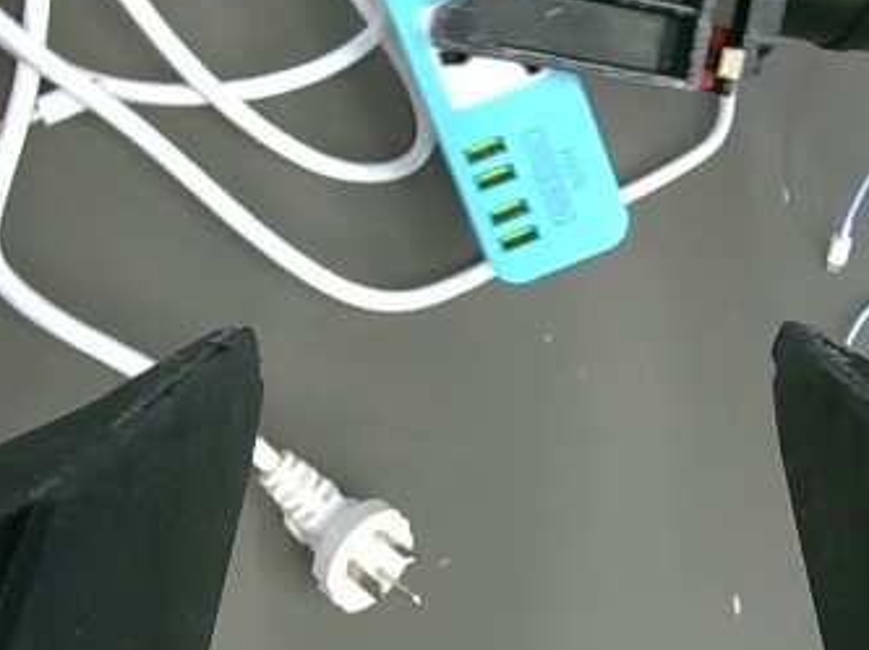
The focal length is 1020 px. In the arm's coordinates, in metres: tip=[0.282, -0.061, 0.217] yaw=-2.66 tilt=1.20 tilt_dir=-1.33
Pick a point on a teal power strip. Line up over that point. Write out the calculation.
Teal power strip: pixel (531, 170)
Where the gripper would land: (168, 423)
Offset right in the image ≈ 0.092 m
Offset up in the image ≈ 0.081 m
Image right, in the arm's axes = (cos(yaw), sin(yaw)) = (cos(-2.66), sin(-2.66)) = (-0.886, -0.463)
Image up, in the arm's axes = (-sin(yaw), cos(yaw)) = (0.463, -0.886)
Move = offset right × image right + offset up × image up = 0.092 × (-0.886, -0.463) + 0.081 × (0.463, -0.886) = (-0.044, -0.114) m
Target = tip + move = (0.282, -0.061) + (-0.044, -0.114) = (0.238, -0.175) m
Distance to move = √((-0.044)² + (-0.114)²) = 0.122 m
Lined up already (within 0.02 m)? 0.122 ≥ 0.02, so no
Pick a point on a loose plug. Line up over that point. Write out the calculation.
Loose plug: pixel (350, 552)
Where the gripper would land: (168, 423)
Offset right in the image ≈ 0.052 m
Offset up in the image ≈ -0.039 m
Image right, in the arm's axes = (cos(yaw), sin(yaw)) = (cos(-2.66), sin(-2.66)) = (-0.886, -0.463)
Image up, in the arm's axes = (-sin(yaw), cos(yaw)) = (0.463, -0.886)
Move = offset right × image right + offset up × image up = 0.052 × (-0.886, -0.463) + (-0.039) × (0.463, -0.886) = (-0.064, 0.010) m
Target = tip + move = (0.282, -0.061) + (-0.064, 0.010) = (0.218, -0.051) m
Distance to move = √((-0.064)² + 0.010²) = 0.065 m
Lined up already (within 0.02 m)? 0.065 ≥ 0.02, so no
